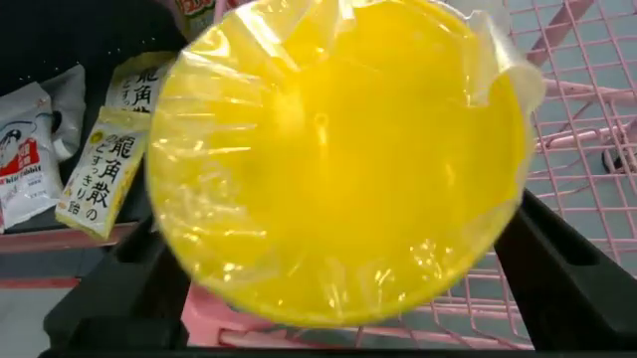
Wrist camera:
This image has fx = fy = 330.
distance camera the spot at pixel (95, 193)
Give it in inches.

Close to 18.2 in.

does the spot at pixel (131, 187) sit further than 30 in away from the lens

no

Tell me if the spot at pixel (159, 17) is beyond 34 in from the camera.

no

